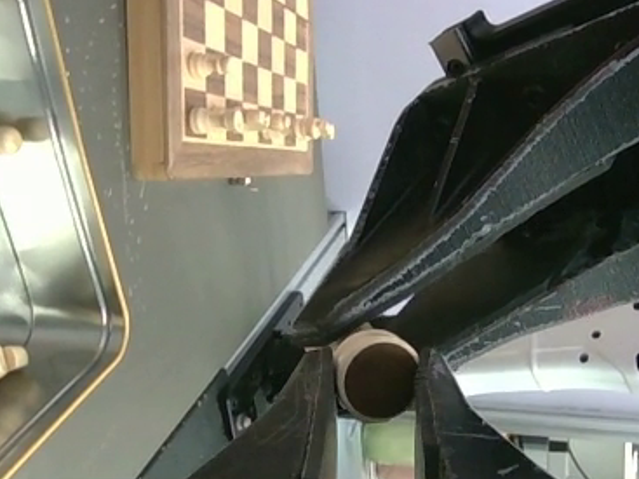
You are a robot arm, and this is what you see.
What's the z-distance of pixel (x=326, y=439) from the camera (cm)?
Pixel (x=326, y=439) sits about 9.5 cm away.
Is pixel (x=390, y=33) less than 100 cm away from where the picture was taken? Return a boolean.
True
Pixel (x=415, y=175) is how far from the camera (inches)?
Roughly 7.1 in.
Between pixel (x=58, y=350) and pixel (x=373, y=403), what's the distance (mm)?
Estimated: 228 mm.
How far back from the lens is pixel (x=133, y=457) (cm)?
Estimated at 43.1 cm.
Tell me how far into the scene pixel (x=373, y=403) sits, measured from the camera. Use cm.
Pixel (x=373, y=403) sits about 13.0 cm away.
